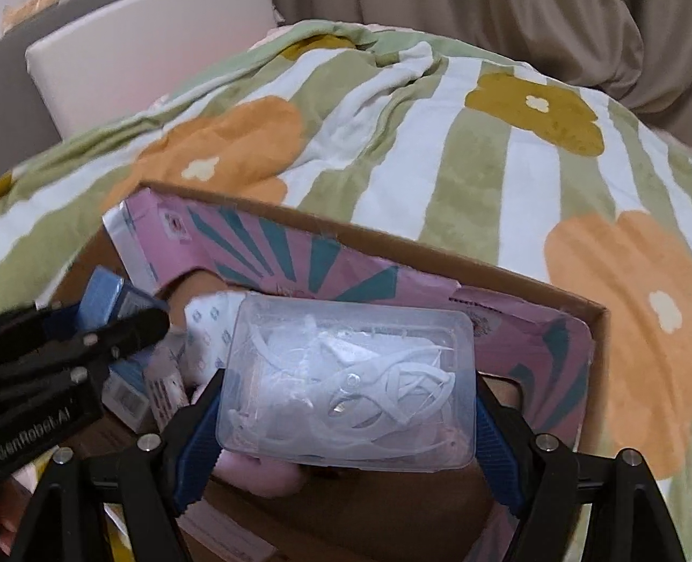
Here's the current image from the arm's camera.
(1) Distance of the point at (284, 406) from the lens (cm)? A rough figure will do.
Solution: 10 centimeters
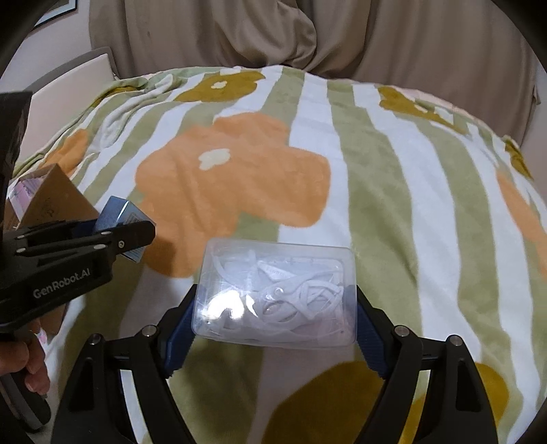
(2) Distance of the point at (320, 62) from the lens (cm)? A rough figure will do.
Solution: 54 centimeters
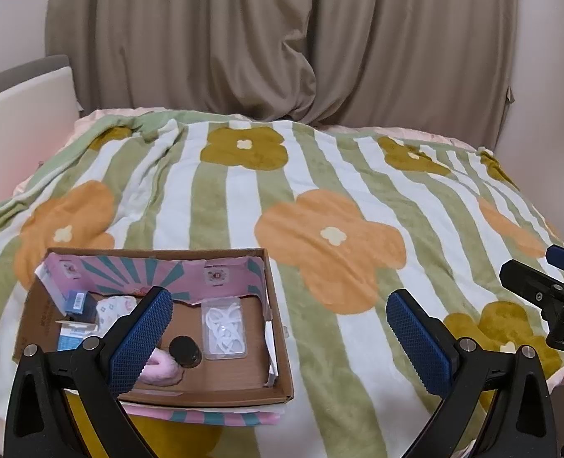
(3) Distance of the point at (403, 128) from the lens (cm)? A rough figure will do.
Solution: 96 centimeters
